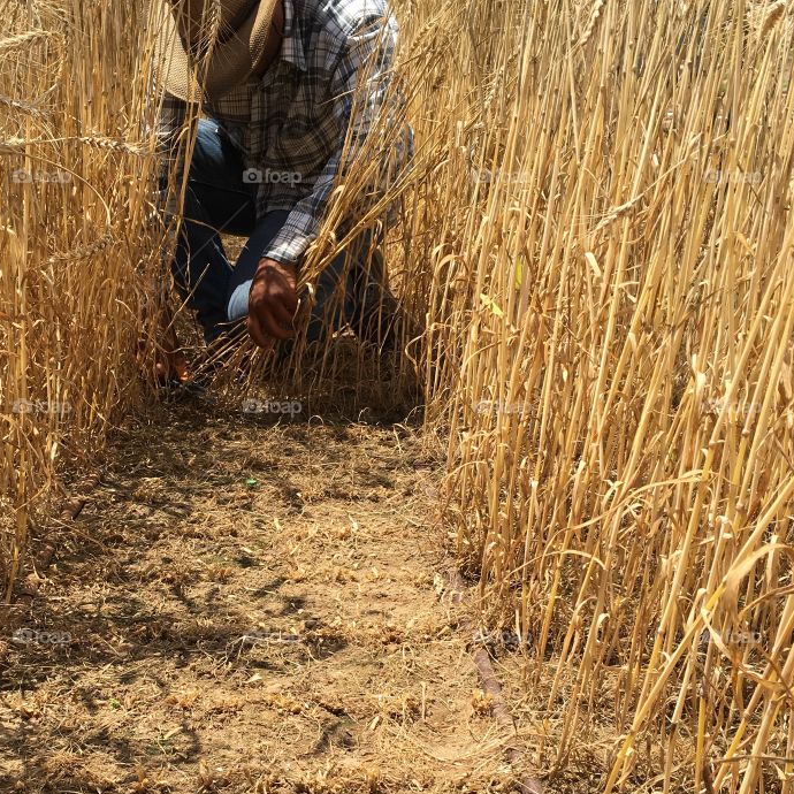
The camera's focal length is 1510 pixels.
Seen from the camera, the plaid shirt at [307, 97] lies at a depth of 2.87 metres.
